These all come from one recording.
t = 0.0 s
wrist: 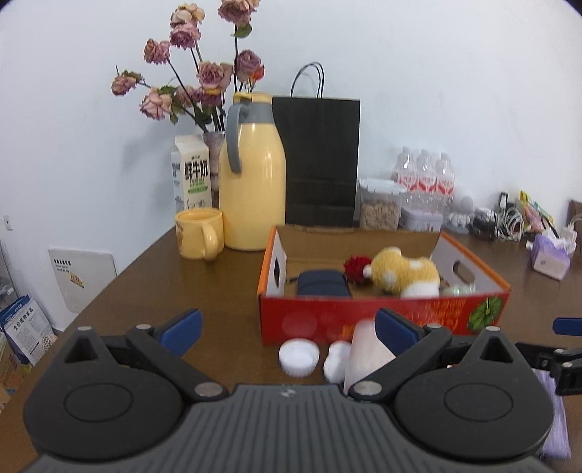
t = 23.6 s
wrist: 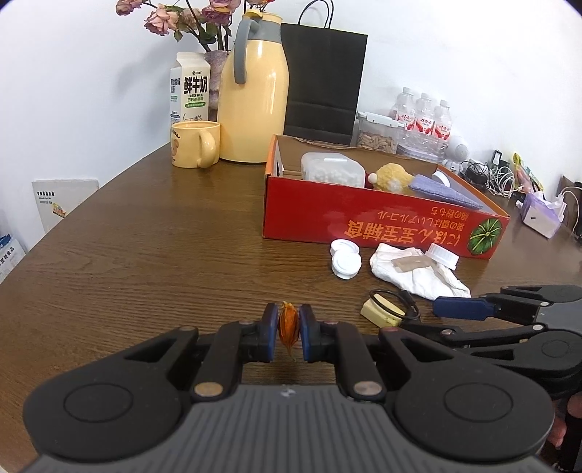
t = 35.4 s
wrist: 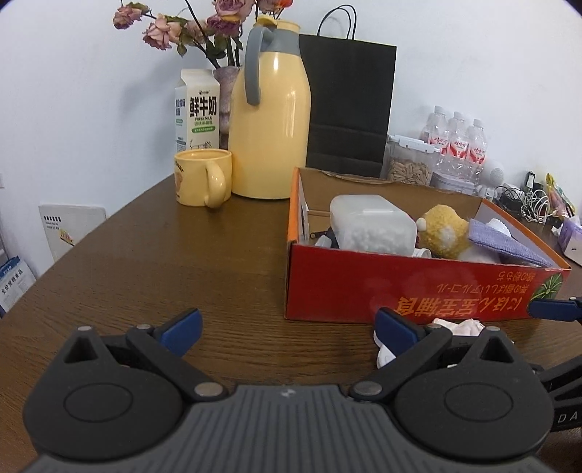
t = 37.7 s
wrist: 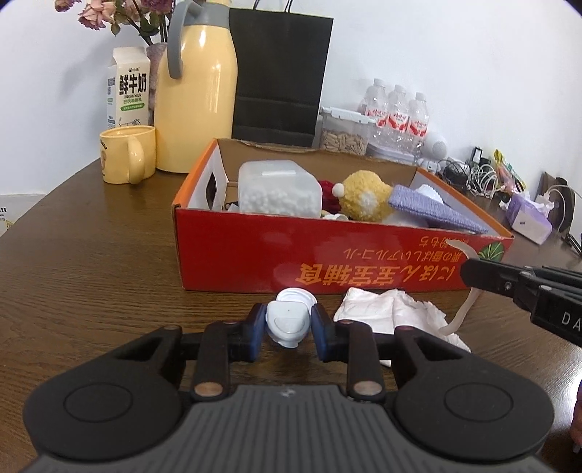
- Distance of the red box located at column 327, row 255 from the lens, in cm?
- approx. 19.1 cm
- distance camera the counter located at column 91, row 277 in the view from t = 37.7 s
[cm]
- approx. 18.8 cm
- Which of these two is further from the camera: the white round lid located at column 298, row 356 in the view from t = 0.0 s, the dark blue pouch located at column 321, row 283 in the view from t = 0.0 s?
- the dark blue pouch
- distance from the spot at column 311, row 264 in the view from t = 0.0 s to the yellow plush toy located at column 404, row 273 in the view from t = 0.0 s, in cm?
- approx. 18.5 cm
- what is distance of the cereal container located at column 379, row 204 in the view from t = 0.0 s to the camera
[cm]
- approx. 62.4 cm
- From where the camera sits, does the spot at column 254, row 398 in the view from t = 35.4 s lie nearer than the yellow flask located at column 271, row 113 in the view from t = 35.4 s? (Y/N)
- Y
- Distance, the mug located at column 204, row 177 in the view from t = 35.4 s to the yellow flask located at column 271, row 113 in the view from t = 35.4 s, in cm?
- approx. 14.2 cm
